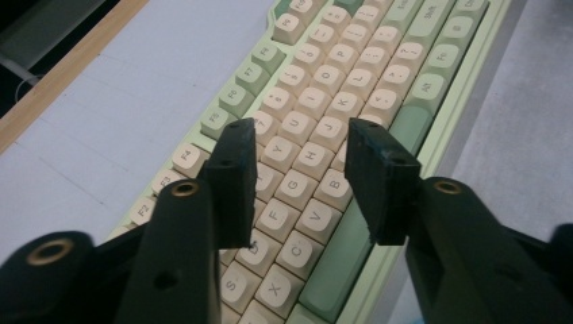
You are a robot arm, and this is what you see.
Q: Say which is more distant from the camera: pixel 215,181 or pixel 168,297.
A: As for pixel 215,181 and pixel 168,297, the farther away is pixel 215,181.
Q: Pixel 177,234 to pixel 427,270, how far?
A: A string stretched from pixel 177,234 to pixel 427,270 would measure 2.4 in.
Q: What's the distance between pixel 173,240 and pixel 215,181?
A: Measured point to point, pixel 173,240 and pixel 215,181 are 1.0 in apart.
